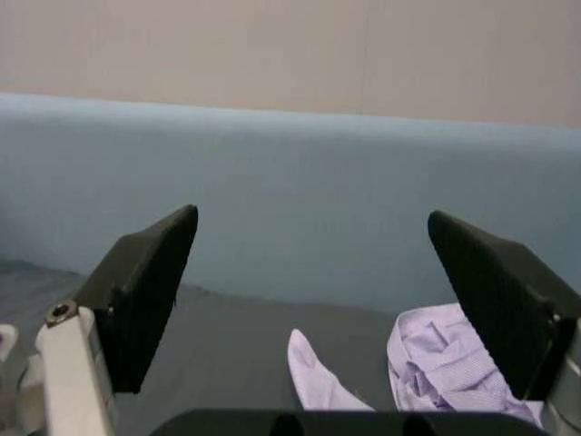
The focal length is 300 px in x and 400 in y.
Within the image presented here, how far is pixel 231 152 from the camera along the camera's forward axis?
2.436ft

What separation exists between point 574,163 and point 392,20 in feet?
1.55

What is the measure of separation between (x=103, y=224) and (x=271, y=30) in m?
0.61

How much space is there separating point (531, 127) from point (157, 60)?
943 mm

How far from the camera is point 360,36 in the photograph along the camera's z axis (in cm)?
72.0

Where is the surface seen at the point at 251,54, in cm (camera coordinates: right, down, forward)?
(-9.7, -32.1, 76.0)

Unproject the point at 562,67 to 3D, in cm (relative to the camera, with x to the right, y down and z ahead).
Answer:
(64.3, -26.8, 68.3)

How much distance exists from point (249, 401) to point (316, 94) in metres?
0.56

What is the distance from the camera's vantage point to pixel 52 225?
2.780 feet

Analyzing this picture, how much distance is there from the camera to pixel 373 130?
70.6 centimetres

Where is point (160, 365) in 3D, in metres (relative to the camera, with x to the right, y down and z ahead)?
(-0.240, 0.204, 0.547)

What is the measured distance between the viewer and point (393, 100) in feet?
2.42

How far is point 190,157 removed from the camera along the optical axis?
0.75m

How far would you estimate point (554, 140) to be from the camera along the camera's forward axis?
0.66 metres

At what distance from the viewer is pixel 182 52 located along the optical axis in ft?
2.55

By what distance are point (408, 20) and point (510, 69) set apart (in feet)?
0.85

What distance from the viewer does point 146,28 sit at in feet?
2.54

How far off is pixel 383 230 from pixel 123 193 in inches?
27.33
